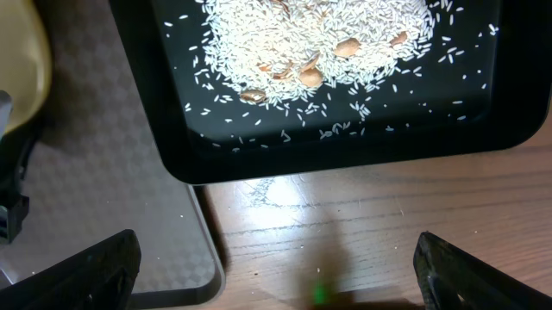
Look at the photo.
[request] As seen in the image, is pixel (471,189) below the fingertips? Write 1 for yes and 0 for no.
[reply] 0
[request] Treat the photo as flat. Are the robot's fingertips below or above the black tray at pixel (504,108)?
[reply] below
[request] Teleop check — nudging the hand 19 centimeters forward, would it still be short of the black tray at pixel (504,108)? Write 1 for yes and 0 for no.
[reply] 0
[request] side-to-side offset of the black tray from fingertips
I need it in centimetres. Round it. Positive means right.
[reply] 17
